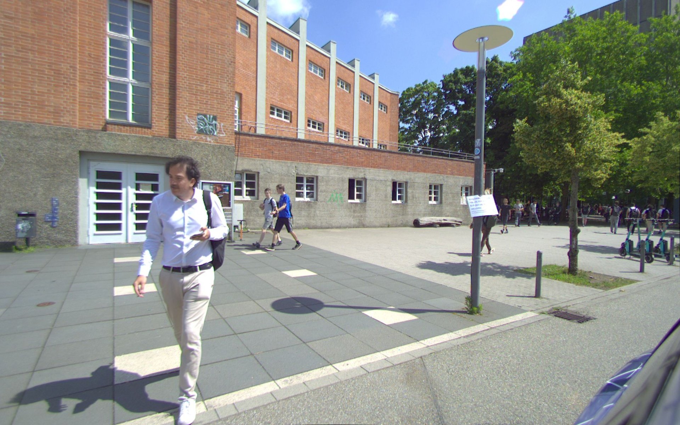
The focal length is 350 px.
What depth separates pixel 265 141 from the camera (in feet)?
50.6

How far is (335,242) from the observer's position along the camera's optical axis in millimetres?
11878

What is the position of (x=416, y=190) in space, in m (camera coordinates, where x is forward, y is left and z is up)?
(20.39, -4.69, 1.03)

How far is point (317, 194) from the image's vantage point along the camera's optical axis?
16.9 metres

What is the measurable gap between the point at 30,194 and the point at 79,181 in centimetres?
109

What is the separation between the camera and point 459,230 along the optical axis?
62.4 feet

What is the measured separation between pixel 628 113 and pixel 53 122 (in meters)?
36.2

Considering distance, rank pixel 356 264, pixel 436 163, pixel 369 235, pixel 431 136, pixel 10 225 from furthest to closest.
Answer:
pixel 431 136, pixel 436 163, pixel 369 235, pixel 10 225, pixel 356 264

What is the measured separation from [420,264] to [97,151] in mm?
9159

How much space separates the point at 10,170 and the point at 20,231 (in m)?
1.57

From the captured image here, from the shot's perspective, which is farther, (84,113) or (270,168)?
(270,168)

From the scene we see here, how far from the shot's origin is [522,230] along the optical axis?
20191 mm

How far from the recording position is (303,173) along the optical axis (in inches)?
646

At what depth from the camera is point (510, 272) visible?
7970 millimetres

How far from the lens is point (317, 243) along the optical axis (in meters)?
11.6

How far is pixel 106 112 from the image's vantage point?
1007 cm

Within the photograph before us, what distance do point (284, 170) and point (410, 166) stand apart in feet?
25.6

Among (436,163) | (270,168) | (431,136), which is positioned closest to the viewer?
(270,168)

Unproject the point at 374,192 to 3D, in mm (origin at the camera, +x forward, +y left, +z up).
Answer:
(18740, -2082, 814)

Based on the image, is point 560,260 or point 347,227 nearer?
point 560,260

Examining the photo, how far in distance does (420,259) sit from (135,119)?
30.3 feet

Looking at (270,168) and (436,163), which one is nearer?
(270,168)

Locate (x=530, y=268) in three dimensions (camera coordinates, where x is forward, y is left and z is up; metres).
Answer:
(8.63, -4.80, -1.43)
